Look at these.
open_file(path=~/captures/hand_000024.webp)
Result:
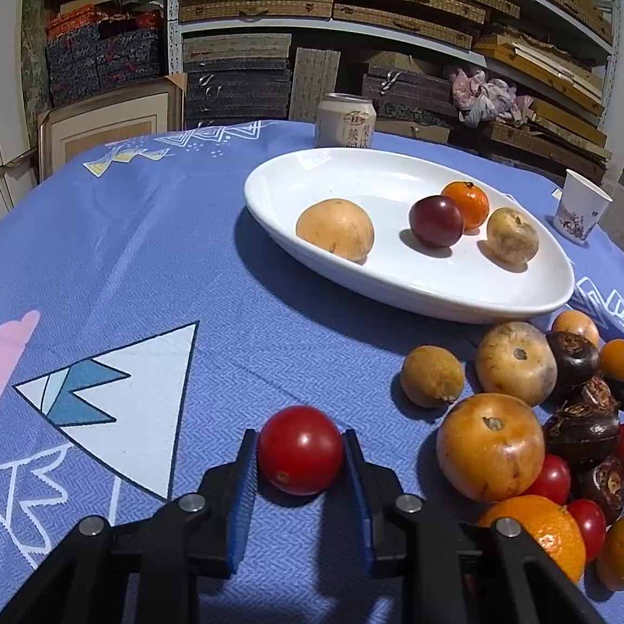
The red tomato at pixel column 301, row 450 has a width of 29 millimetres.
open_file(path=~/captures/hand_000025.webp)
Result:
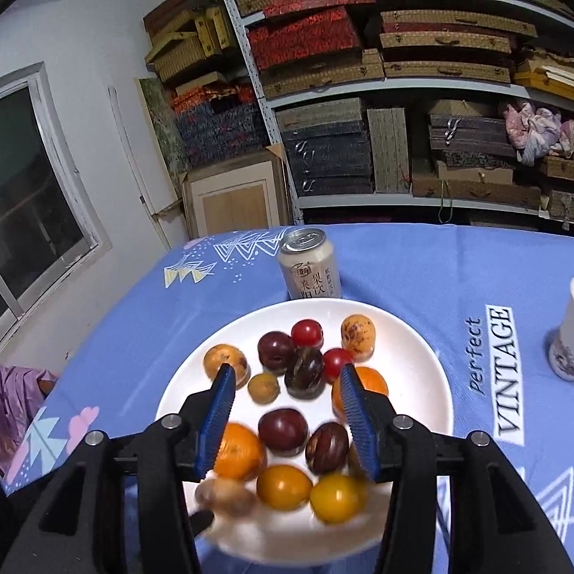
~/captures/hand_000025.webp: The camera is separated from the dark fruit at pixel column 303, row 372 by 220 millimetres.
